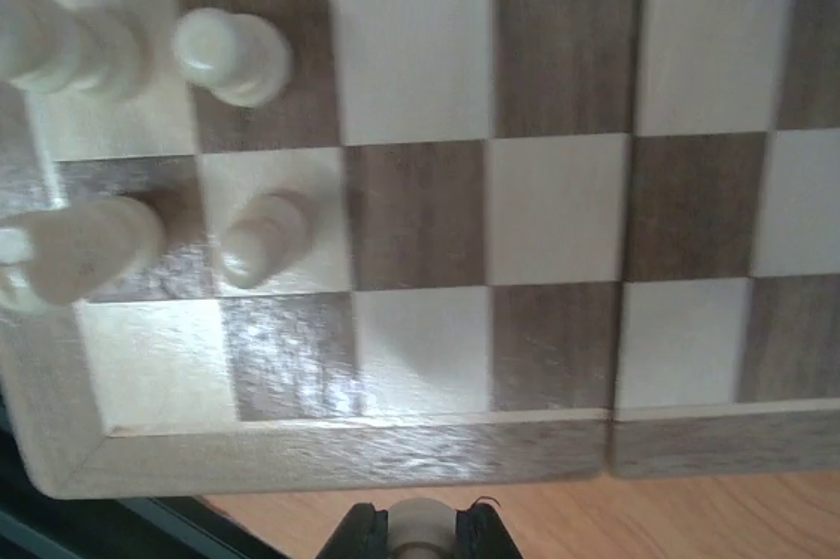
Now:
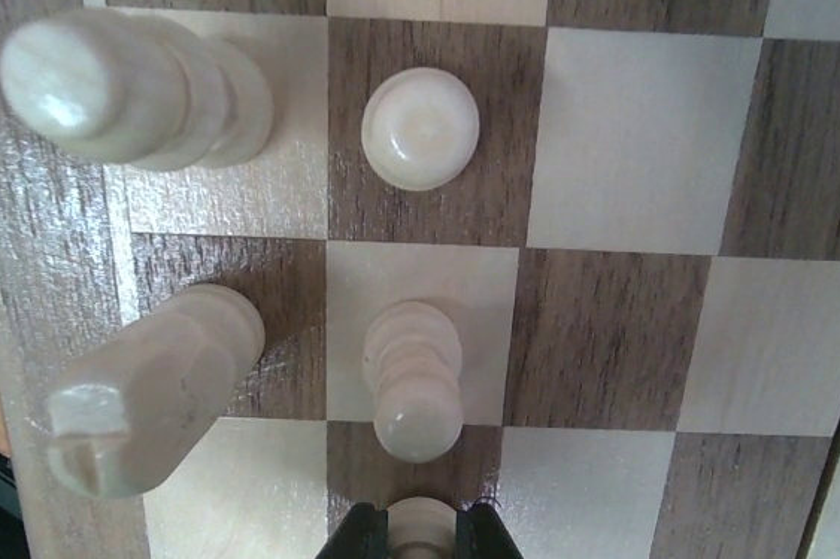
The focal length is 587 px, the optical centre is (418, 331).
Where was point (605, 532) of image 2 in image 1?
[449, 376]
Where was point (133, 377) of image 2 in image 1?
[35, 227]
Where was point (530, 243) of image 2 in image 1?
[346, 142]
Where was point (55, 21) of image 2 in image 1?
out of view
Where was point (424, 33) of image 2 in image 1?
out of view
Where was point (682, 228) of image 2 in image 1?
[459, 120]
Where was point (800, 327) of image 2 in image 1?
[568, 190]
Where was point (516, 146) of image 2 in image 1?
[323, 69]
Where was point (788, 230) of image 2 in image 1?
[541, 113]
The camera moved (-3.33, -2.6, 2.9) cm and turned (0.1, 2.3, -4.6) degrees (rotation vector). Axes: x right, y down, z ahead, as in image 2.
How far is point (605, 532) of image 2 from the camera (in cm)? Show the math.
In image 1: (449, 376)
Lens distortion: small
Corrected for the turn = (449, 376) rotated by (-0.1, -2.3, 4.6) degrees = (422, 378)
Shift in x = 422 - 605 = -183 px
Pixels from centre = 422 - 418 = 4 px
Depth = (focal length · move right - pixels from centre · move ahead) / shift = (587 · (-3.33) - 4 · 2.9) / (-183) = (-1954.71 - 11.6) / (-183) = -1966.31 / (-183) = 10.7 cm
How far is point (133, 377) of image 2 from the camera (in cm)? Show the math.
In image 1: (35, 227)
Lens distortion: small
Corrected for the turn = (35, 227) rotated by (-0.1, -2.3, 4.6) degrees = (11, 193)
Shift in y = 193 - 377 = -184 px
Pixels from centre = 193 - 331 = -138 px
Depth = (focal length · move down - pixels from centre · move ahead) / shift = (587 · (-2.6) - (-138) · 2.9) / (-184) = (-1526.2 - (-400.2)) / (-184) = -1126 / (-184) = 6.1 cm
